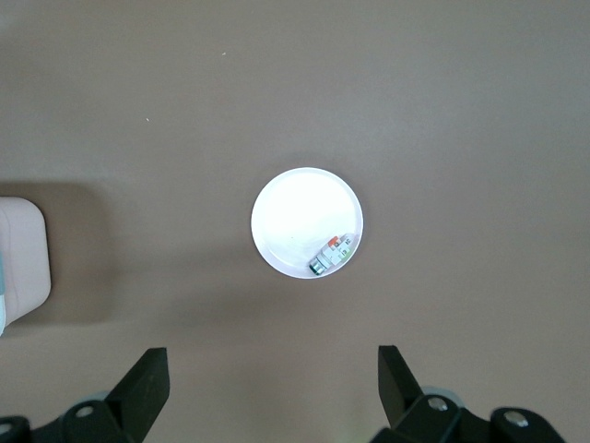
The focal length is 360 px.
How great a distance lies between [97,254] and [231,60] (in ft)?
1.33

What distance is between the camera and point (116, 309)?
0.64m

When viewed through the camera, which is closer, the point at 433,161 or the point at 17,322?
the point at 433,161

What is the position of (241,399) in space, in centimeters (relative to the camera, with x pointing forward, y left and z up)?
(64.9, 10.3, -32.2)

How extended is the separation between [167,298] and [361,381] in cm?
37.9

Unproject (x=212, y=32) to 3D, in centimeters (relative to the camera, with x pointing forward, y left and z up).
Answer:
(58.0, 13.9, 31.1)

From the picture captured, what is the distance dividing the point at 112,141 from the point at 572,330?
33.94 inches

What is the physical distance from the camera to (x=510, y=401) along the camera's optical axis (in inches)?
25.11

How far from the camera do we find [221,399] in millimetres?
650

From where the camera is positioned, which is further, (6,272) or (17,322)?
(17,322)

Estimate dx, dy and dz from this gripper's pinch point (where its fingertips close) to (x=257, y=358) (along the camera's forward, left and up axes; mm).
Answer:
(476, 60, -184)

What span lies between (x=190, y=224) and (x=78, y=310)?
0.857 feet

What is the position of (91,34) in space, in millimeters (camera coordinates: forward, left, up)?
(584, 340, 311)

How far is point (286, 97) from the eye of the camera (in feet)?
1.93

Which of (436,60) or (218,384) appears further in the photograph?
(218,384)

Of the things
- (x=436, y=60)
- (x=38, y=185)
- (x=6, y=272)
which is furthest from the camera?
(x=38, y=185)

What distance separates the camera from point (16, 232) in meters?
0.53

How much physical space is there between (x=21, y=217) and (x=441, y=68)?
71.1 centimetres

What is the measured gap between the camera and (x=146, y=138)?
60.1 centimetres

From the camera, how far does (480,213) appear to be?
23.69 inches

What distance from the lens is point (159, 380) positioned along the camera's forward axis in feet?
0.47

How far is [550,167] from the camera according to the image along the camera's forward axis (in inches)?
23.24

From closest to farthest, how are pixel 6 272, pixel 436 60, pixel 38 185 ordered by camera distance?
pixel 6 272, pixel 436 60, pixel 38 185

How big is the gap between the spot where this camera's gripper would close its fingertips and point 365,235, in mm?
466

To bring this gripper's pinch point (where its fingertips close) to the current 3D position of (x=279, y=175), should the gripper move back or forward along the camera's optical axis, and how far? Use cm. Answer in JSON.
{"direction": "forward", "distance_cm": 42.2}

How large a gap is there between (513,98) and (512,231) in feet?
0.72

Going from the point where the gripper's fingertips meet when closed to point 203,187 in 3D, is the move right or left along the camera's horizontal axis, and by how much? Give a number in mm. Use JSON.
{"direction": "left", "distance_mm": 149}
